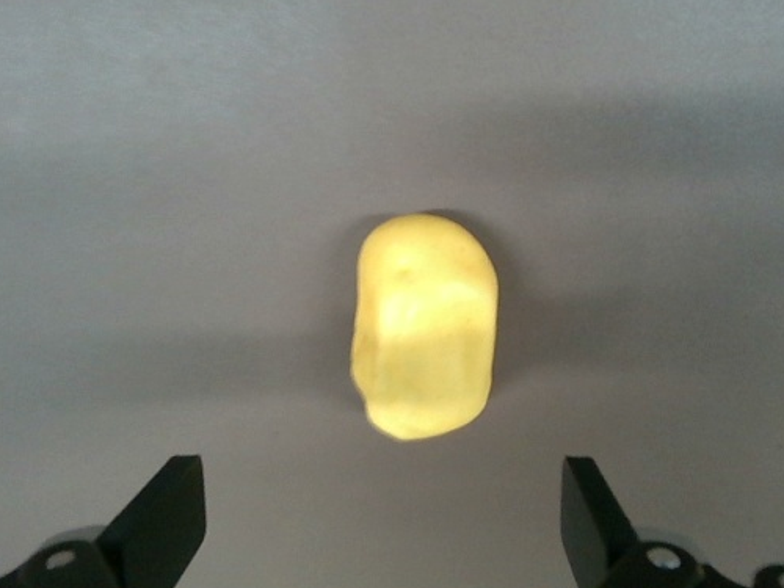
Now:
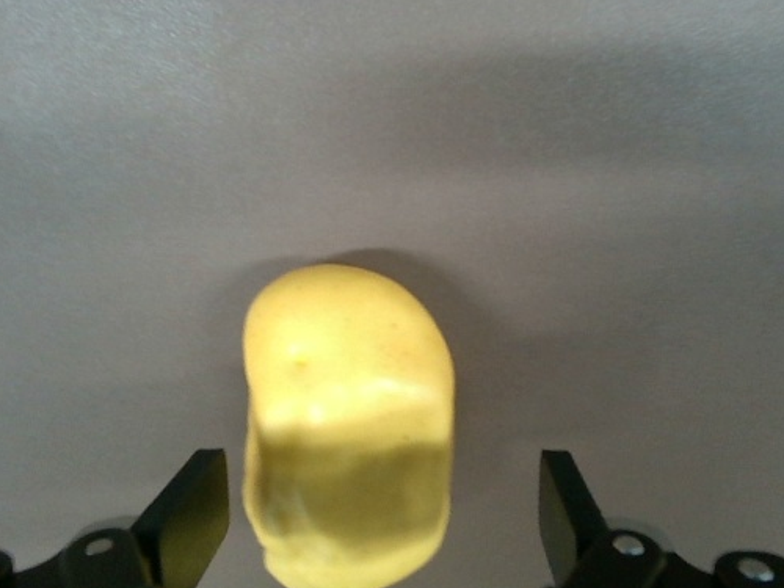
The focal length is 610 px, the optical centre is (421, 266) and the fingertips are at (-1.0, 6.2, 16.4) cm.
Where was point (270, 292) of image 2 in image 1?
[381, 229]
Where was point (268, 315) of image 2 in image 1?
[381, 242]
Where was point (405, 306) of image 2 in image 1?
[471, 241]
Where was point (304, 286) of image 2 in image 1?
[405, 224]
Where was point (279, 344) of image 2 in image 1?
[390, 259]
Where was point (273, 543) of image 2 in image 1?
[374, 395]
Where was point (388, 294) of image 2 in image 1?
[460, 231]
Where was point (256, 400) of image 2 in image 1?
[372, 296]
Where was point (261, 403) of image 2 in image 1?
[375, 297]
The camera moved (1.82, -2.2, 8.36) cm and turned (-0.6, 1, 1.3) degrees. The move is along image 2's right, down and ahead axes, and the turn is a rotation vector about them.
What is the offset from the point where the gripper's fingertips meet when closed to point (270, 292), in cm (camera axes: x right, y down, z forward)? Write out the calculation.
In image 1: (381, 229)
Lens distortion: small
Without the rotation = (381, 229) rotated by (0.6, -1, -1.3) degrees = (369, 224)
Parallax in x = 369 - 270 = 99 px
Pixels from centre = 369 - 421 = -52 px
Depth = (focal length × move right - pixels from centre × move ahead) / parallax = (610 × 1.82 - (-52) × 8.36) / 99 = (1110.2 - (-434.72)) / 99 = 1544.92 / 99 = 15.6 cm
Right of the camera = (x - centre x) × depth / focal length = (270 - 421) × 15.6 / 610 = -3.9 cm
Down from the camera = (y - centre y) × depth / focal length = (292 - 266) × 15.6 / 610 = 0.7 cm
Offset = (right, down, depth) - fingertips = (-3.9, 0.7, 15.6) - (-1.0, 6.2, 16.4) = (-2.9, -5.5, -0.8) cm
Between the fingers? no
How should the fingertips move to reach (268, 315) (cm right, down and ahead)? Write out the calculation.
In image 1: (381, 242)
Lens distortion: small
Without the rotation = (381, 242) rotated by (0.6, -1, -1.3) degrees = (370, 237)
Parallax in x = 370 - 268 = 102 px
Pixels from centre = 370 - 421 = -51 px
Depth = (focal length × move right - pixels from centre × move ahead) / parallax = (610 × 1.82 - (-51) × 8.36) / 102 = (1110.2 - (-426.36)) / 102 = 1536.56 / 102 = 15.1 cm
Right of the camera = (x - centre x) × depth / focal length = (268 - 421) × 15.1 / 610 = -3.8 cm
Down from the camera = (y - centre y) × depth / focal length = (315 - 266) × 15.1 / 610 = 1.2 cm
Offset = (right, down, depth) - fingertips = (-3.8, 1.2, 15.1) - (-1.0, 6.2, 16.4) = (-2.8, -5.0, -1.3) cm
Between the fingers? no
